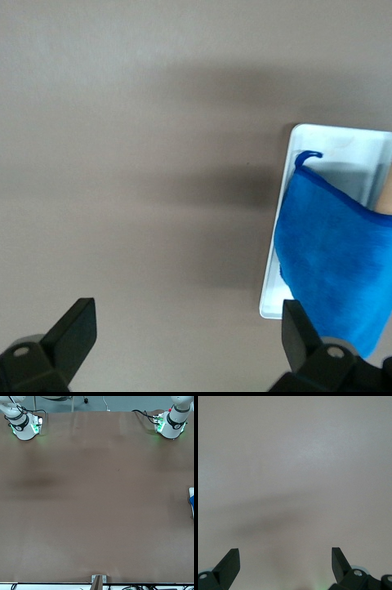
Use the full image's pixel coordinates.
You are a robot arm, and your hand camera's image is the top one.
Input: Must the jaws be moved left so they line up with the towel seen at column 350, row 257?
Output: No.
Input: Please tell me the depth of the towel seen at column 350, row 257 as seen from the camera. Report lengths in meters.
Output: Roughly 0.240 metres.
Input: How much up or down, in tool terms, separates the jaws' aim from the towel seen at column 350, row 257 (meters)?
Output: The towel seen at column 350, row 257 is 0.011 metres up.
